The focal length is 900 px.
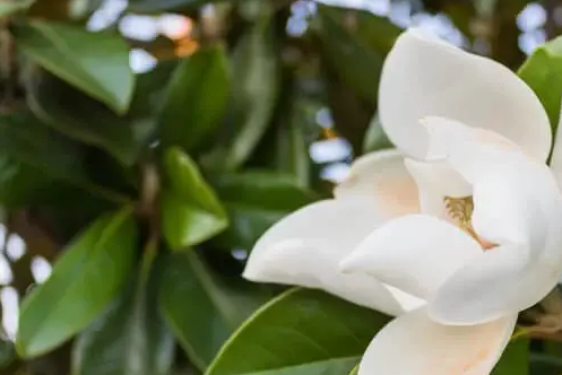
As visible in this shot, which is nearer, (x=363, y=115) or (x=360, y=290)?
(x=360, y=290)

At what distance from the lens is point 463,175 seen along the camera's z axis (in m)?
0.41

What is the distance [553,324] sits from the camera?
0.46 m

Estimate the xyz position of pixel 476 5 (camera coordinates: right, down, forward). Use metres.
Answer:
(0.24, -0.23, 1.13)

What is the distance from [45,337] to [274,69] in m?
0.29

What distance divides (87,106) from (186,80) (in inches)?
3.0

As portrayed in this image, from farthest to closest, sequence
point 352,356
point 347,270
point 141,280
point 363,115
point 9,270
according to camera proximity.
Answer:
point 9,270
point 363,115
point 141,280
point 352,356
point 347,270

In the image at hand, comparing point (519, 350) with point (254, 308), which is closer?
point (519, 350)

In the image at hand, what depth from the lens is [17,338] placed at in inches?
22.7

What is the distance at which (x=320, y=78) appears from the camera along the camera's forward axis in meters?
0.93

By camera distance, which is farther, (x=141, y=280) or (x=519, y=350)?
(x=141, y=280)

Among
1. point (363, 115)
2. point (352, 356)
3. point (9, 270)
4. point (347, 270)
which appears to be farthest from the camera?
point (9, 270)

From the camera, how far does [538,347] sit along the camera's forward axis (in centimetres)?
57

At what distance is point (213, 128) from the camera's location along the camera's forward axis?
0.69 meters

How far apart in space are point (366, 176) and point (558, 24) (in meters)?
0.71

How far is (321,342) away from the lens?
1.53 ft

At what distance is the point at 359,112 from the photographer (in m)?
0.82

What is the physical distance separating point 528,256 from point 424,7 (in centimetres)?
94

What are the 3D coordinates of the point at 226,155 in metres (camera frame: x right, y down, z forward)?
(-0.04, -0.03, 0.72)

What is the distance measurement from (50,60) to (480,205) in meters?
0.34

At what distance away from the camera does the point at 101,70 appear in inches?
23.5

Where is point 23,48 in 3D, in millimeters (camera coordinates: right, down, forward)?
(-175, -95, 629)
